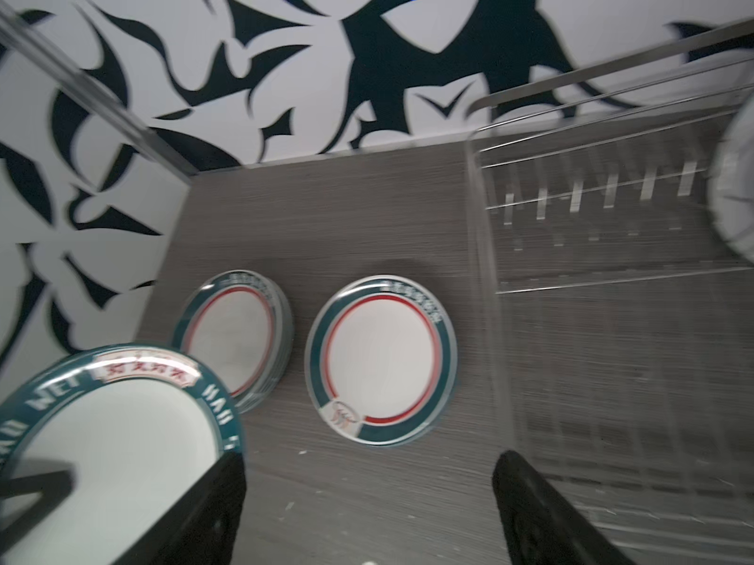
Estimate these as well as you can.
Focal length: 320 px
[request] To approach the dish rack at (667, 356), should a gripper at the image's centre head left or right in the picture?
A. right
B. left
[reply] A
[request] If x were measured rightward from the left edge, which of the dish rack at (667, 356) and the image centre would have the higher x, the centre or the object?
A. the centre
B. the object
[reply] B
